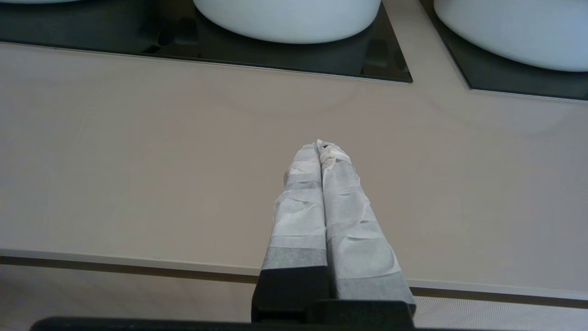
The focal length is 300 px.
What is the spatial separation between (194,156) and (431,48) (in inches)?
16.19

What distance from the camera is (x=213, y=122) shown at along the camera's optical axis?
1.099ft

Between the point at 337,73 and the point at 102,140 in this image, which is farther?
the point at 337,73

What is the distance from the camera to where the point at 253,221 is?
0.262m

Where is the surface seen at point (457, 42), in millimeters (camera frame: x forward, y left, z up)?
(494, -273, 209)

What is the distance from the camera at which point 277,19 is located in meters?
0.412

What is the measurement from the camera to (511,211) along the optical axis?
0.949 ft

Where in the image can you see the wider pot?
[287,20]

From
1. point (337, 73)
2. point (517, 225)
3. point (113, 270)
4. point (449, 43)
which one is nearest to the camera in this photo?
point (113, 270)

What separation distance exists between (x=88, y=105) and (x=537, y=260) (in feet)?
1.592

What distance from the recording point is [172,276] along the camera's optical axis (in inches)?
9.38

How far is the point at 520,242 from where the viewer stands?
26.9 centimetres

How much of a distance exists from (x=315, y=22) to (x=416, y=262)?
34.1 cm

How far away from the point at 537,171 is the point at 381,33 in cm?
31.0

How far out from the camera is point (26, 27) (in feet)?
1.411

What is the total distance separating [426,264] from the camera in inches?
9.81

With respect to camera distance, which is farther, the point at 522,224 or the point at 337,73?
the point at 337,73

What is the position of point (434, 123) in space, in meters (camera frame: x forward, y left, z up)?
(0.363, -0.171, 0.053)
